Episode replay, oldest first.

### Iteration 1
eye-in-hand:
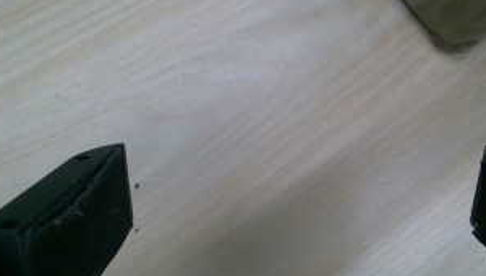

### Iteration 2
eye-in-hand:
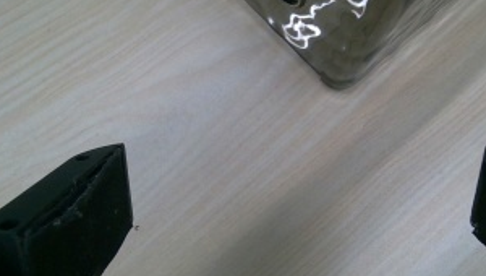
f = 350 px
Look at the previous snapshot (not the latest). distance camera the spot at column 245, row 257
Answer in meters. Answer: Around 0.136 m.
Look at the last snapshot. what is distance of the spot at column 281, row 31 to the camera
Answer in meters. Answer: Around 0.175 m.
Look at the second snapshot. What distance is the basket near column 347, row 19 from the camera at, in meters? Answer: Around 0.121 m.
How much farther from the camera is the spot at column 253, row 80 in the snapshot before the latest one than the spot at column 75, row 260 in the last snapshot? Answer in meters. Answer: 0.081 m.
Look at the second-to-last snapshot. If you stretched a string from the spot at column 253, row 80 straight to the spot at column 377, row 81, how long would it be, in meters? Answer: Around 0.054 m.
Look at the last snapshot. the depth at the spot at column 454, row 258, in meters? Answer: Around 0.150 m.
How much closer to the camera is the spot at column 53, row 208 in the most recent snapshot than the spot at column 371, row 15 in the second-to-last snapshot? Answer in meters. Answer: 0.090 m.
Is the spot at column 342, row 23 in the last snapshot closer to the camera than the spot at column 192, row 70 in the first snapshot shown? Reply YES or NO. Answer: YES.
